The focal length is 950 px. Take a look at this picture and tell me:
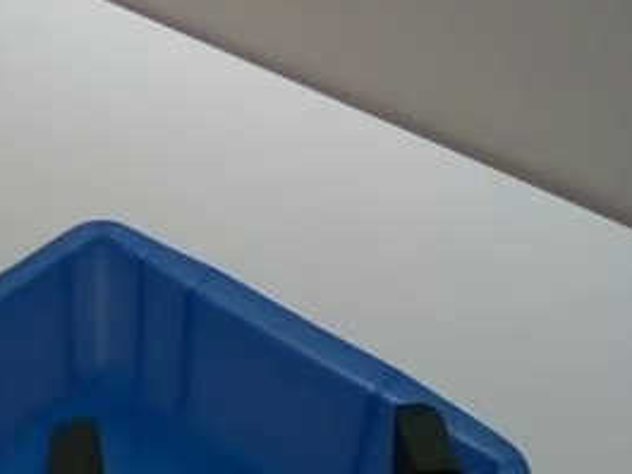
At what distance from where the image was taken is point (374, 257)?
46.1cm

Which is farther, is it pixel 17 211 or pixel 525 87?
pixel 525 87

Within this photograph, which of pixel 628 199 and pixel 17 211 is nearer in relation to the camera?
pixel 17 211

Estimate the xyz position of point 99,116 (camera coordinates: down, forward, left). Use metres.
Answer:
(-0.069, 0.527, 0.124)

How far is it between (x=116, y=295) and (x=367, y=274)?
0.465 ft

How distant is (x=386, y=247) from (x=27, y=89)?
0.234m

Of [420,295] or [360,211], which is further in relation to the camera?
[360,211]

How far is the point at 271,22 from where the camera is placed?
58.8cm

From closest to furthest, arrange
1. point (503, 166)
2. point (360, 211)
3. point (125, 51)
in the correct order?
point (360, 211)
point (503, 166)
point (125, 51)

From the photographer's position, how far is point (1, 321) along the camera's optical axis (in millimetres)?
309

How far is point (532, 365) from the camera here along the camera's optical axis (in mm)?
418

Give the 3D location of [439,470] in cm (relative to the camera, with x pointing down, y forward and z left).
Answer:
(3.9, 16.0, -2.0)

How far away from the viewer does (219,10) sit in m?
0.607

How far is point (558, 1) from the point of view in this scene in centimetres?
48.5

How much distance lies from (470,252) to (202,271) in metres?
0.186

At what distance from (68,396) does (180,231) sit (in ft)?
0.395

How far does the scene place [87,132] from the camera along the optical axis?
0.512m

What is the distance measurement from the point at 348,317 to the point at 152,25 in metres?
0.294

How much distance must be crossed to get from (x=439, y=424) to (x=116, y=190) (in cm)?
33.5

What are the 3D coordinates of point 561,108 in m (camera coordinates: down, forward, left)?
(-0.068, 0.512, -0.129)

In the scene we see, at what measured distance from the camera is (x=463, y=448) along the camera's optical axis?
286 millimetres

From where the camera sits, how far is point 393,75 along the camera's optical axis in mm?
558

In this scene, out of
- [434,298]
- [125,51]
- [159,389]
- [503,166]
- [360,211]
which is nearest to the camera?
[159,389]
